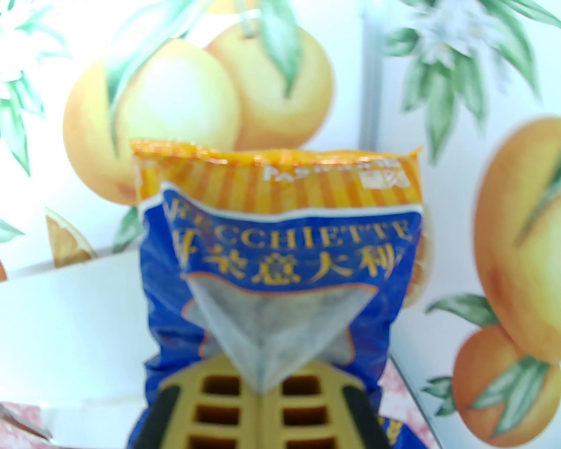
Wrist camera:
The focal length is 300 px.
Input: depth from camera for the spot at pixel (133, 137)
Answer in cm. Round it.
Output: 44
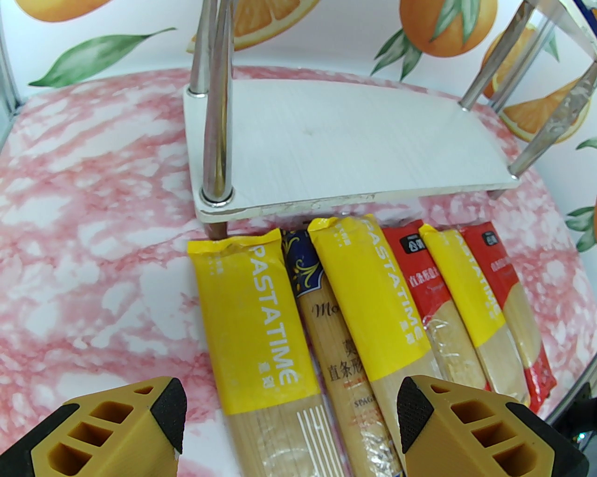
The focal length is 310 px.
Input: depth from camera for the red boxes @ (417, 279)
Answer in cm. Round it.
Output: 31
